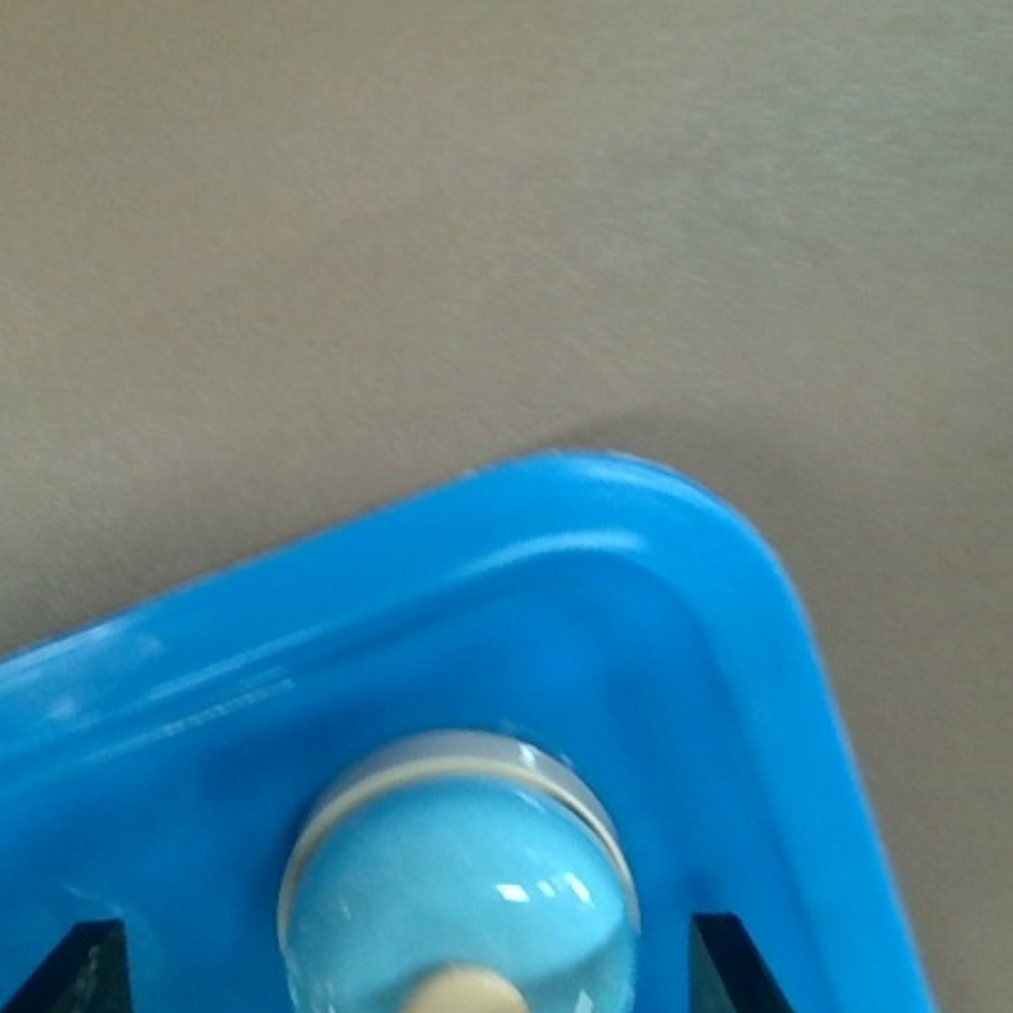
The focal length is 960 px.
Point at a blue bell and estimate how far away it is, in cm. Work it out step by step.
Location: (464, 925)
Edge pixels: (286, 967), (633, 892)
Span in pixels = sqrt((633 - 286)^2 + (967 - 892)^2) = 355 px
Actual span: about 5.7 cm
Depth = focal length * actual span / span in pixels = 960 * 5.7 / 355 = 15.4 cm
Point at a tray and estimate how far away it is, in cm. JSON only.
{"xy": [50, 730], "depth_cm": 14.4}
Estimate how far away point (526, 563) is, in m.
0.141
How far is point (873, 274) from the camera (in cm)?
16.5
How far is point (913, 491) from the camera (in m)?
0.172
